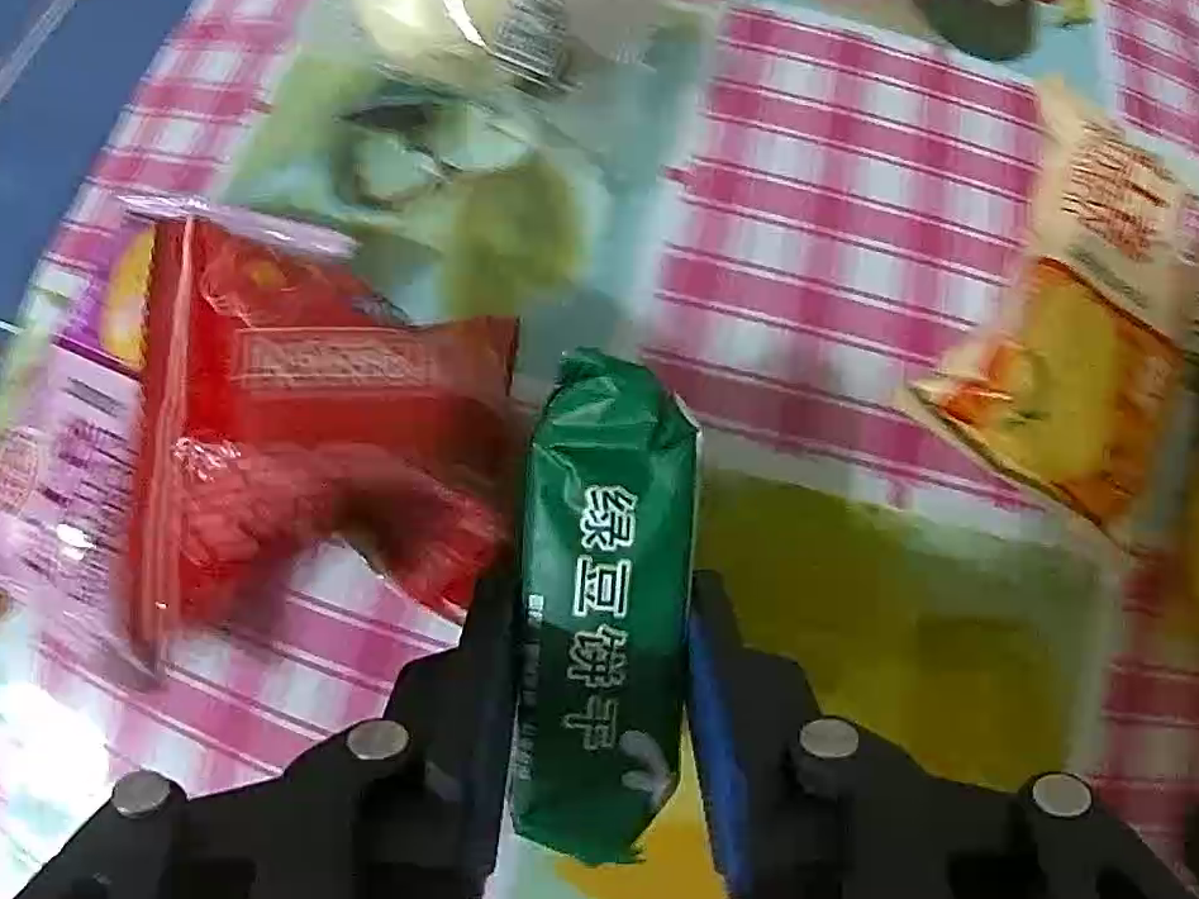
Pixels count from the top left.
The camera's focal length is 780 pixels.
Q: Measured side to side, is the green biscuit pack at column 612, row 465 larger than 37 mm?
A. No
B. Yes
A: A.
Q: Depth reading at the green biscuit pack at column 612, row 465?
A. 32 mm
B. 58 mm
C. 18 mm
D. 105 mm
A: D.
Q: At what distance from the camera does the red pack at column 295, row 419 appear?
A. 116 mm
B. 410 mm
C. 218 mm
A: A.
